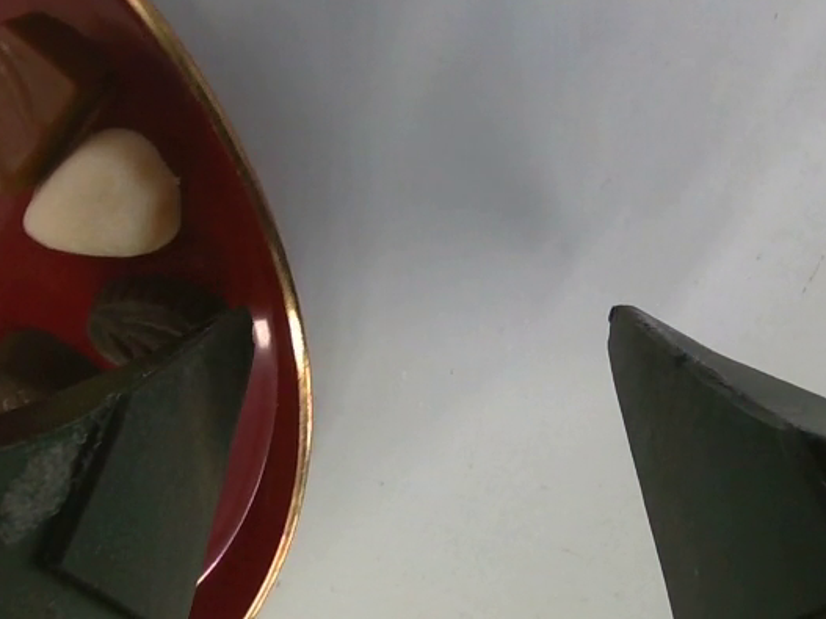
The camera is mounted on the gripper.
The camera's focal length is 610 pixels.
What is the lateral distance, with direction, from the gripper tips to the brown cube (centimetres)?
Just about 8.6 centimetres left.

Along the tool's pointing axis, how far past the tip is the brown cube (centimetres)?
Roughly 2.3 centimetres ahead of the tips.

